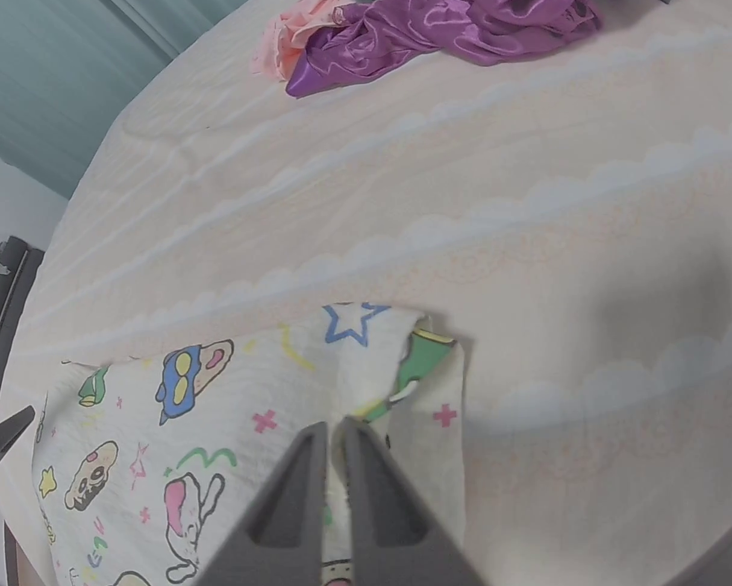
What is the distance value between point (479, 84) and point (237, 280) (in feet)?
0.610

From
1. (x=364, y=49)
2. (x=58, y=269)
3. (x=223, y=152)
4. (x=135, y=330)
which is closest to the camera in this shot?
(x=364, y=49)

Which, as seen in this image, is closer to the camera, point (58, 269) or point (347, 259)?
point (347, 259)

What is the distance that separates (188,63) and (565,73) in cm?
90.0

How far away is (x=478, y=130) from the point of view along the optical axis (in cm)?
14.5

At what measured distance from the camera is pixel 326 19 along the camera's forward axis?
21.7cm

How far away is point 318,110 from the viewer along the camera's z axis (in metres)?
0.212

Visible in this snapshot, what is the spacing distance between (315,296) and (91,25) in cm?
182.0

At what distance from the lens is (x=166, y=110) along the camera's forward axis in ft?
1.541

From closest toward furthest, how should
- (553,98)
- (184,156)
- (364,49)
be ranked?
(553,98) → (364,49) → (184,156)

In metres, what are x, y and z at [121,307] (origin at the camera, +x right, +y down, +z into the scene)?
(-0.230, 0.018, 0.244)

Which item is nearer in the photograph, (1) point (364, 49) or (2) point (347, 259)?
(2) point (347, 259)

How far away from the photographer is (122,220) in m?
0.332

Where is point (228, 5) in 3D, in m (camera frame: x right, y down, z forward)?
(-0.548, -1.203, 0.907)

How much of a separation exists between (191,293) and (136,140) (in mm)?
557

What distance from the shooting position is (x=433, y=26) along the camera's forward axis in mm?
165

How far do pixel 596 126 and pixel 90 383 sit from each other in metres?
0.331

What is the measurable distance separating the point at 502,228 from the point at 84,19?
1.879 meters

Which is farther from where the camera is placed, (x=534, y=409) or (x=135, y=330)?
(x=135, y=330)

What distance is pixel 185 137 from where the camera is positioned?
0.332 meters

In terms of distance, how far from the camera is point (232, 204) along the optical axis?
214 mm

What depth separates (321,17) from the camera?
222mm

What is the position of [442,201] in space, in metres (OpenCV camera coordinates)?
(0.036, -0.041, 0.139)
